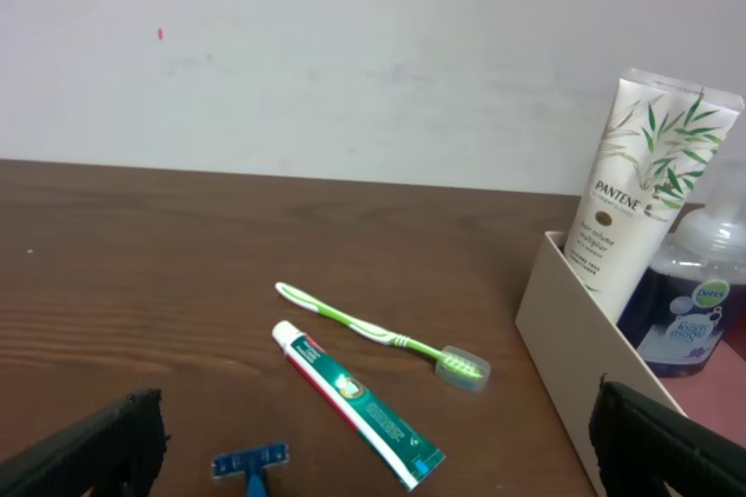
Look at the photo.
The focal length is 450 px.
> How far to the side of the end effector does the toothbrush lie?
2.7 inches to the right
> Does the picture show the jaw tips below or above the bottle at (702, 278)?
below
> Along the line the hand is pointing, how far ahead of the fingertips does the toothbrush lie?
6.9 inches
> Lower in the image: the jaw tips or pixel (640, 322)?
the jaw tips
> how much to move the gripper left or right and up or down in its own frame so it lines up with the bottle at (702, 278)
8.8 inches to the right and 3.0 inches down
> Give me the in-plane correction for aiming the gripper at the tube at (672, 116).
6.7 inches to the right and 1.2 inches up
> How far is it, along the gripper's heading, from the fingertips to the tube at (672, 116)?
7.2 inches
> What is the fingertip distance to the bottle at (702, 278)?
11.9 inches
